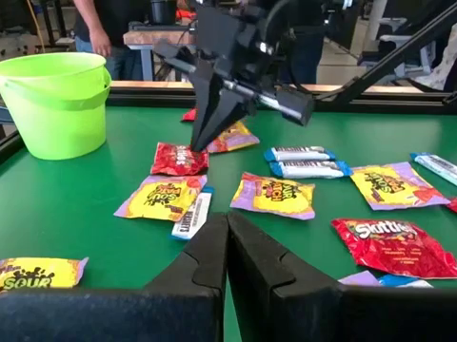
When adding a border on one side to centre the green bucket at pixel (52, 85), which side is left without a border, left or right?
right
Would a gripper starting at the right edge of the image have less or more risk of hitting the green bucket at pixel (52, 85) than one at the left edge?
less
